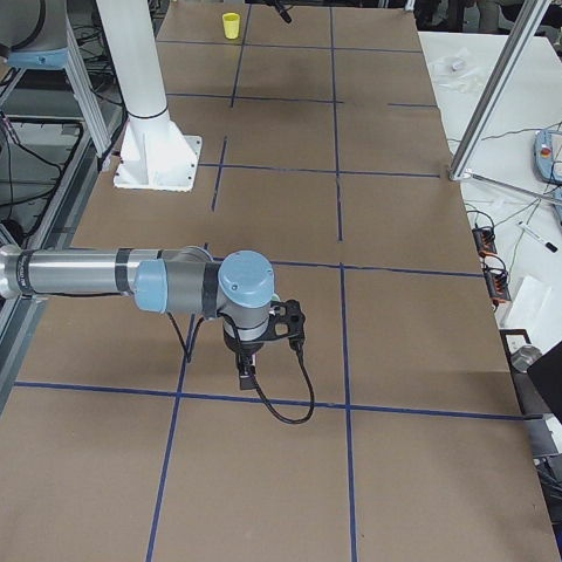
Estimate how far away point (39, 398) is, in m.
1.019
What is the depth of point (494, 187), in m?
1.570
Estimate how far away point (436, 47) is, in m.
2.146
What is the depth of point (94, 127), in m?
1.348
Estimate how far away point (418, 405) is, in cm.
101.0
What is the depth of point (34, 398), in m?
1.018
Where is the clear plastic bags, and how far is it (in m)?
(456, 74), 1.954 m
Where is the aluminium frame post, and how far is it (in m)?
(528, 20), 1.016 m
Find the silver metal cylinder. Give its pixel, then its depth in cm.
(521, 360), 108.2 cm
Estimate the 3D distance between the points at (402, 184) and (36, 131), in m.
2.400
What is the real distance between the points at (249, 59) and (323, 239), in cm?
104.3
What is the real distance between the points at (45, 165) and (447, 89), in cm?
219.8
